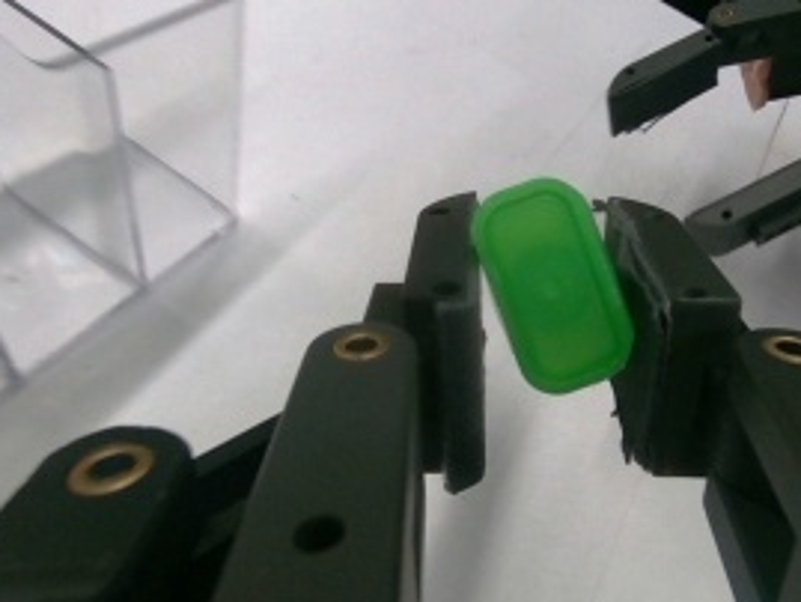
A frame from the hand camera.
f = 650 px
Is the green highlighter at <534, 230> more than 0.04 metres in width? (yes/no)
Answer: No
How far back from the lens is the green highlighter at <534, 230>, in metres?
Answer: 0.095
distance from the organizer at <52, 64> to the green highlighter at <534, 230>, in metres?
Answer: 0.103
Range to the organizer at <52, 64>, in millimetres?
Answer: 125
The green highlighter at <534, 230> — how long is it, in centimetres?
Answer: 3.1
